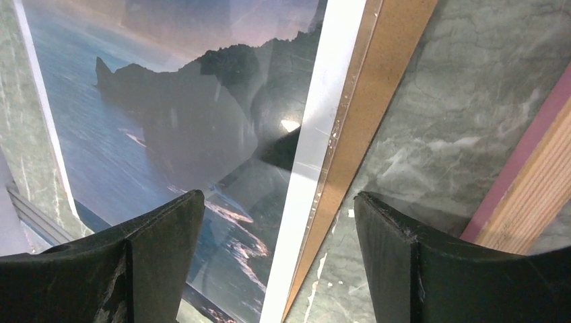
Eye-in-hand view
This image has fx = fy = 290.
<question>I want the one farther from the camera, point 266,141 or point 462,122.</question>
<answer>My answer is point 266,141.</answer>
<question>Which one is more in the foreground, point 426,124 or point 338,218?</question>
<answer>I'd say point 426,124.</answer>
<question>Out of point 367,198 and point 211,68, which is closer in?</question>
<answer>point 367,198</answer>
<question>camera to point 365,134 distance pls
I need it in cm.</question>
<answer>13.5 cm from the camera.</answer>
